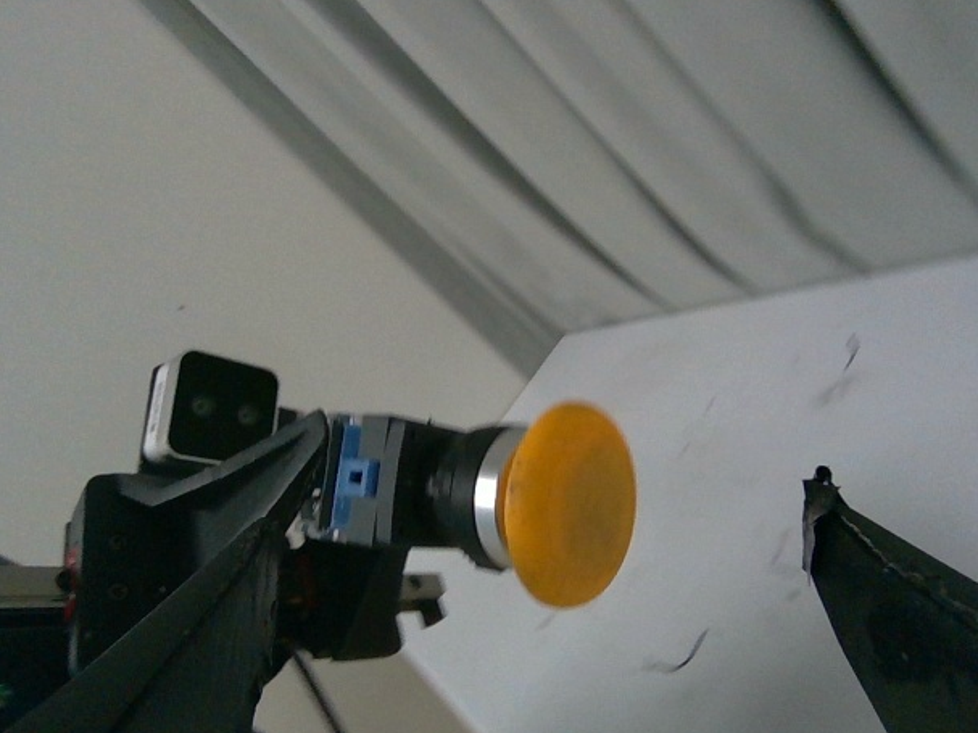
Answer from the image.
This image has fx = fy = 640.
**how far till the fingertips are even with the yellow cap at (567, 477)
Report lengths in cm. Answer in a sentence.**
The gripper's remaining advance to be level with the yellow cap at (567, 477) is 1.9 centimetres.

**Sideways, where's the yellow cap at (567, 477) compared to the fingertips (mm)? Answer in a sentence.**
The left/right gap between the gripper fingers and the yellow cap at (567, 477) measures 12 millimetres right.

